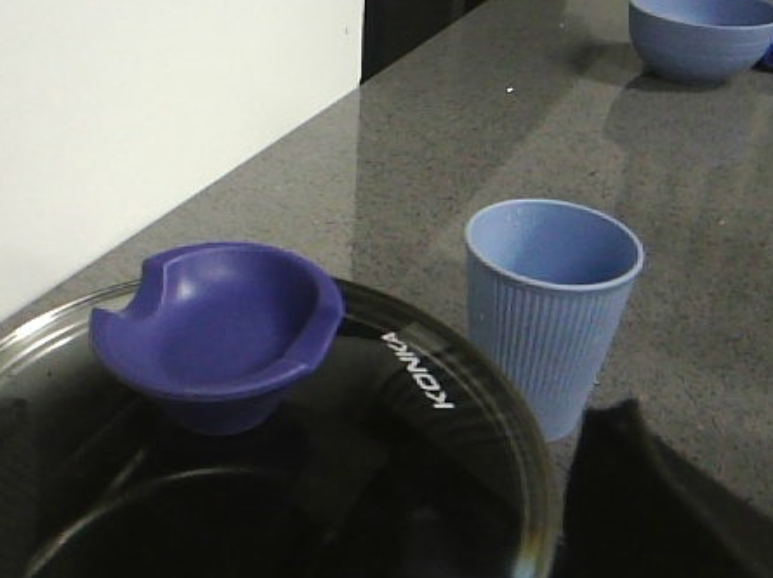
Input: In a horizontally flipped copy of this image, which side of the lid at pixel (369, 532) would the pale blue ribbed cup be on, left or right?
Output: left
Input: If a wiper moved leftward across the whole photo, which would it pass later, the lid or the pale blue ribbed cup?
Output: the lid
